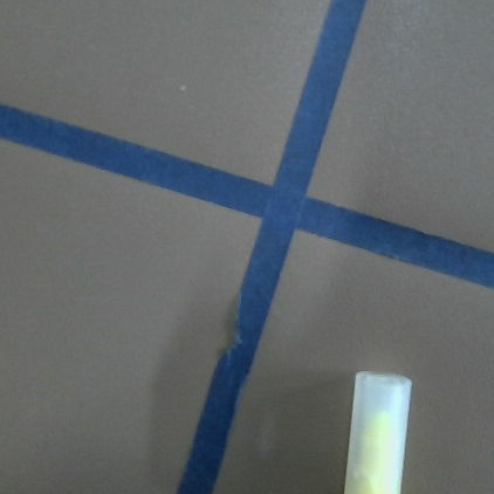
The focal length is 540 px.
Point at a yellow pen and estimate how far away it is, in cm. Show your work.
Position in the image: (381, 393)
Endpoints: (348, 444), (404, 450)
Size in the image = √((404 − 348)² + (450 − 444)²) = 56 px
Actual size ≈ 1.6 cm
Depth = focal length × actual size / size in the image = 540 × 1.6 / 56 = 15.4 cm
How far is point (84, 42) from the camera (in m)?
0.165
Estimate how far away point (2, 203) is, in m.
0.164
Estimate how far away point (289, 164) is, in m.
0.162
